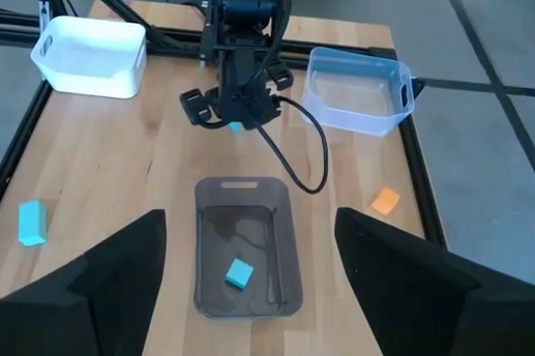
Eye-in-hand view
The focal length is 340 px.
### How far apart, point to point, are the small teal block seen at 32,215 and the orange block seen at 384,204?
57.7 centimeters

